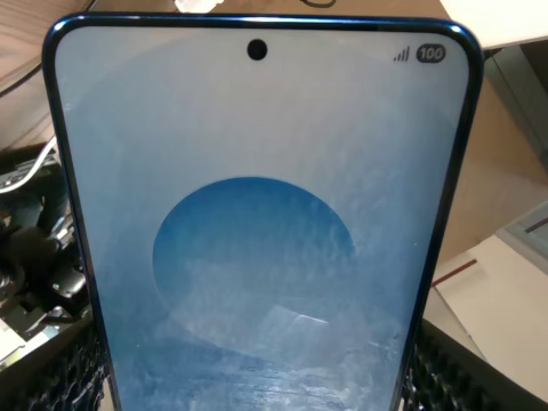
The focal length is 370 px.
shallower of point (265, 112) and point (215, 384): point (265, 112)
shallower of point (481, 220) and point (377, 388): point (377, 388)
shallower of point (267, 387) and point (475, 279): point (267, 387)
estimated 3D distance, point (267, 387) to point (265, 112): 6.4 cm
viewer distance to point (292, 148): 6.7 cm
distance from point (292, 148) to point (475, 279): 339.8 cm
3D dist point (481, 220) to point (215, 384): 100.5 cm
